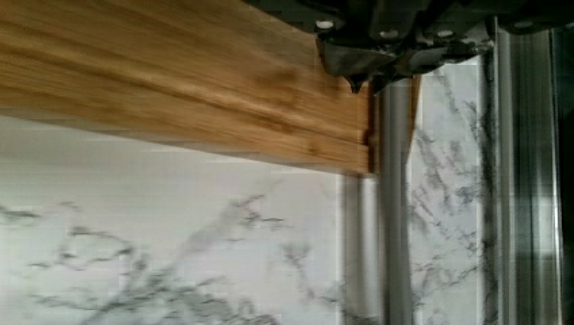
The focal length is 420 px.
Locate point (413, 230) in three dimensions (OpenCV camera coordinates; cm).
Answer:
(8.1, 4.9, 28.2)

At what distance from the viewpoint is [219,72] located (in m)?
0.165

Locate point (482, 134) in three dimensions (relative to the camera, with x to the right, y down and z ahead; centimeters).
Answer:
(16.2, -2.0, 36.0)

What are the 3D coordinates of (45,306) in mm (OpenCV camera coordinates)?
(-81, 49, 137)

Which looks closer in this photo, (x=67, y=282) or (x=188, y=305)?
(x=67, y=282)

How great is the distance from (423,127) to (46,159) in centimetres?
23.7

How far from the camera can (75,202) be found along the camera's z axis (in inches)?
5.69

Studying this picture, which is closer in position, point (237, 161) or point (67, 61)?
point (67, 61)

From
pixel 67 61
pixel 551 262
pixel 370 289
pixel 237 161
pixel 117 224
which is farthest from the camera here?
pixel 551 262

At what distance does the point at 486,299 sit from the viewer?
0.345 meters

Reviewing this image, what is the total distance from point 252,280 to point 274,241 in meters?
0.021

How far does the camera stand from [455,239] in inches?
12.49

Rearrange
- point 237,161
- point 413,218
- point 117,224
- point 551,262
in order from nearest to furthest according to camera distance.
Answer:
1. point 117,224
2. point 237,161
3. point 413,218
4. point 551,262

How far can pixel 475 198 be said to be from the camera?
1.128 feet

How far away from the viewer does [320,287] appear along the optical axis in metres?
0.220

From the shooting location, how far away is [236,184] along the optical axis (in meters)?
0.189

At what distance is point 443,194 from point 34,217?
0.262 metres

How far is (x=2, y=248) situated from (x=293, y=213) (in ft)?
0.398

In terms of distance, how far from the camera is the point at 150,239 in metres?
0.162

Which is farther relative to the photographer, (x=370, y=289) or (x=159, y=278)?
(x=370, y=289)

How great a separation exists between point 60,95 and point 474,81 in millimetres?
325

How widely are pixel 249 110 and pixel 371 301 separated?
14.3 cm

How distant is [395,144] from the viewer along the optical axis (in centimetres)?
21.5
